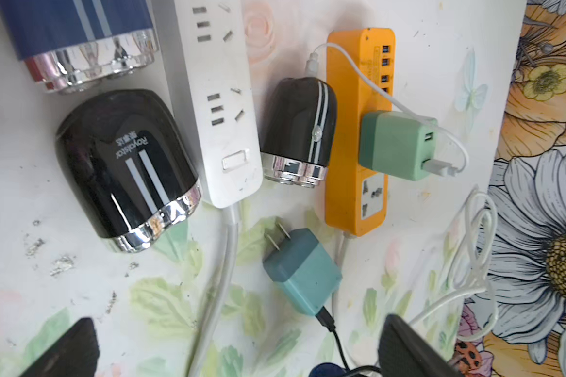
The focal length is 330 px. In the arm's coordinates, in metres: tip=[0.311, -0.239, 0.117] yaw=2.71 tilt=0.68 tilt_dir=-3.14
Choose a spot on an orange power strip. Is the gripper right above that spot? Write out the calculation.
Orange power strip: pixel (357, 187)
Where the gripper would land: (148, 238)
Error right in the image ≈ 0.175 m
Error up in the image ≈ -0.010 m (as if seen from straight overhead; perspective puts the point's pixel above the landing spot)
Image right, in the arm's axes = (cos(yaw), sin(yaw)) = (cos(2.71), sin(2.71)) = (-0.908, 0.418)
Image up, in the arm's axes = (-sin(yaw), cos(yaw)) = (-0.418, -0.908)
Move = error right × image right + error up × image up = 0.175 × (-0.908, 0.418) + (-0.010) × (-0.418, -0.908) = (-0.155, 0.082) m
Target = tip + move = (0.311, -0.239) + (-0.155, 0.082) = (0.156, -0.157) m
Length of the move = √((-0.155)² + 0.082²) = 0.175 m
Lined up (within 0.02 m)? 0.175 ≥ 0.02, so no
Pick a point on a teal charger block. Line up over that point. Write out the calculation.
Teal charger block: pixel (302, 269)
Where the gripper would land: (148, 238)
Error right in the image ≈ 0.120 m
Error up in the image ≈ -0.062 m
Image right, in the arm's axes = (cos(yaw), sin(yaw)) = (cos(2.71), sin(2.71)) = (-0.908, 0.418)
Image up, in the arm's axes = (-sin(yaw), cos(yaw)) = (-0.418, -0.908)
Move = error right × image right + error up × image up = 0.120 × (-0.908, 0.418) + (-0.062) × (-0.418, -0.908) = (-0.083, 0.106) m
Target = tip + move = (0.311, -0.239) + (-0.083, 0.106) = (0.228, -0.133) m
Length of the move = √((-0.083)² + 0.106²) = 0.135 m
Lined up before the move (within 0.02 m)? 0.135 ≥ 0.02, so no
